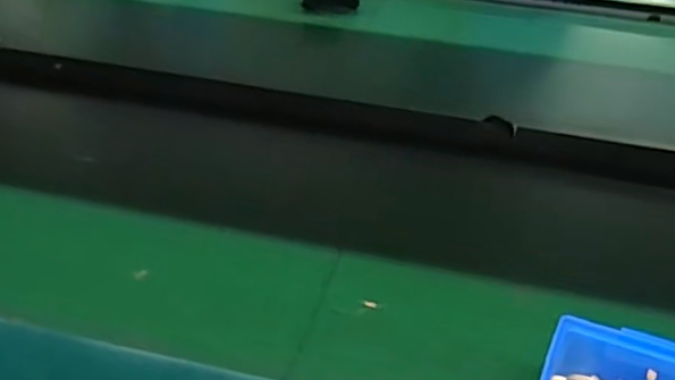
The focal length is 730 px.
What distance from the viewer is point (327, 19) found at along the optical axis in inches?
34.77

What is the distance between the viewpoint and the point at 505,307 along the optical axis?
0.522 m

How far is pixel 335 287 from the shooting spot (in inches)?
21.31

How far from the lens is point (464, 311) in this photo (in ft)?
1.719

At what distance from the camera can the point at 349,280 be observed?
54.6 cm

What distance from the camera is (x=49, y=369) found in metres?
0.474

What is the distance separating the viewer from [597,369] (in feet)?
1.413

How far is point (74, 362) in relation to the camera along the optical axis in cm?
47.9

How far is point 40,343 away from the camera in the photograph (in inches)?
19.55
